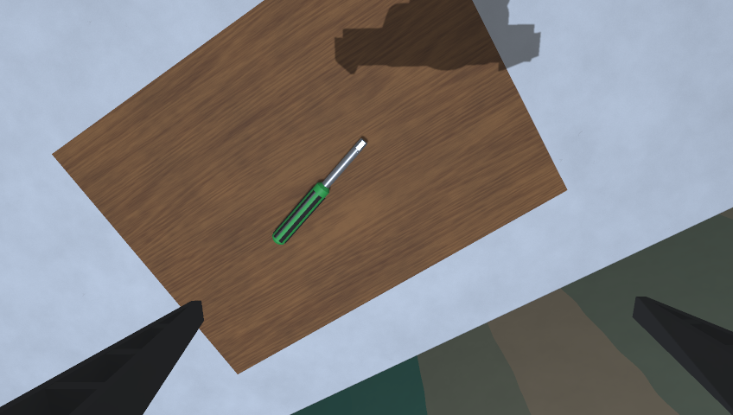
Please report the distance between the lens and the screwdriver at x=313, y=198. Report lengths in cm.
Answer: 39.1cm or so.
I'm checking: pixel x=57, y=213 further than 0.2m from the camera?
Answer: Yes.
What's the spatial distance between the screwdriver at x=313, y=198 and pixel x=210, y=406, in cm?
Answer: Close to 29.4cm.
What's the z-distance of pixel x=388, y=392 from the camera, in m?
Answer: Roughly 0.876m from the viewpoint.
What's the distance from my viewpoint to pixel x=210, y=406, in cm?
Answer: About 48.0cm from the camera.
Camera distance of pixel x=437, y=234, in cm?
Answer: 41.7cm.
